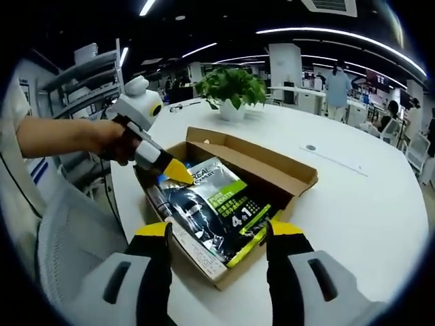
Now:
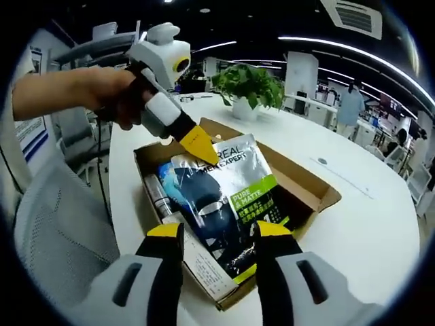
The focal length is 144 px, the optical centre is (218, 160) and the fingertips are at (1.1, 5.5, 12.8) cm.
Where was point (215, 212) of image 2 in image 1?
[197, 212]
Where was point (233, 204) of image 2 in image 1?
[211, 204]
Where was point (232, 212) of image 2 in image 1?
[211, 210]
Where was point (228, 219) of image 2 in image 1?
[209, 215]
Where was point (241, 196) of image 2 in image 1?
[216, 198]
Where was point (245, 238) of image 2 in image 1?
[230, 229]
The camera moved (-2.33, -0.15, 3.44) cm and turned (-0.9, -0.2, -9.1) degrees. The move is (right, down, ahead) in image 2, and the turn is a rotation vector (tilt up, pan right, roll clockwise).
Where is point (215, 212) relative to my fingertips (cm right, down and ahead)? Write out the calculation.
Match in image 1: (197, 212)
Lens distortion: too large to triangulate
Estimated depth ≈ 14.0 cm
Right of the camera ≈ -0.3 cm
Down from the camera ≈ 5.4 cm
Offset = (right, down, depth) - fingertips = (-0.3, 5.4, 14.0) - (1.1, 5.5, 12.8) = (-1.4, -0.1, 1.2) cm
Between the fingers? maybe
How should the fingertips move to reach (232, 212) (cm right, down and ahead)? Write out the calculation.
Match in image 1: (211, 210)
Lens distortion: too large to triangulate
Estimated depth ≈ 14.5 cm
Right of the camera ≈ 1.5 cm
Down from the camera ≈ 5.5 cm
Offset = (right, down, depth) - fingertips = (1.5, 5.5, 14.5) - (1.1, 5.5, 12.8) = (0.4, 0.0, 1.7) cm
Between the fingers? no
